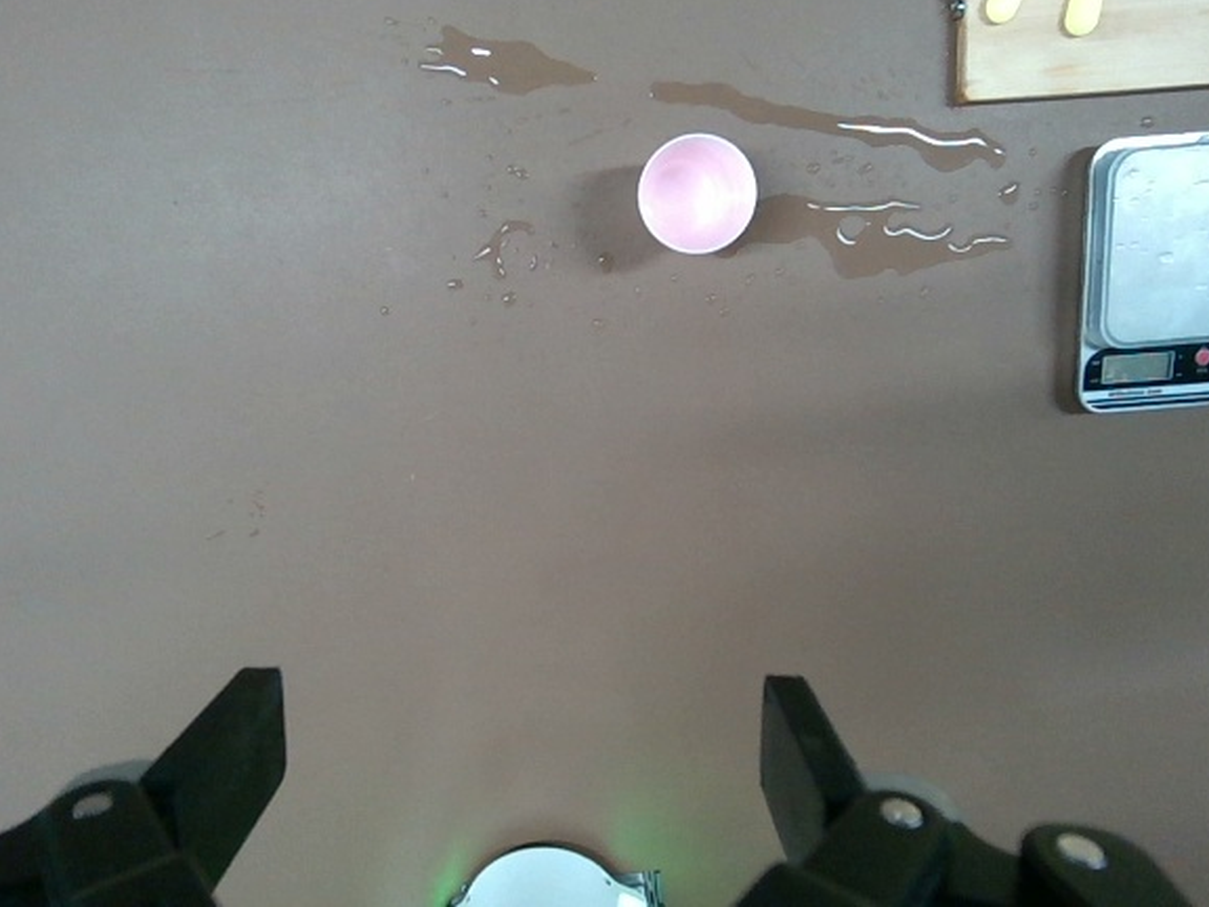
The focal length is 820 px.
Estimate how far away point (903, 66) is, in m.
0.590
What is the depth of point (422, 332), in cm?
63.0
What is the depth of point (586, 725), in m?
0.704
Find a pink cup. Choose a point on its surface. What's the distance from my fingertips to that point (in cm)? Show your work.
Where the fingertips would meet: at (524, 719), depth ≈ 16.4 cm
Pink cup: at (697, 183), depth ≈ 56.9 cm
Ahead = object depth - fingertip depth = 56.9 - 16.4 = 40.5 cm
Right of the fingertips ≈ 9.6 cm
Down from the fingertips ≈ -22.2 cm
Total distance = √(ahead² + right² + down²) = √(40.5² + 9.6² + (-22.2)²) = 47.2 cm
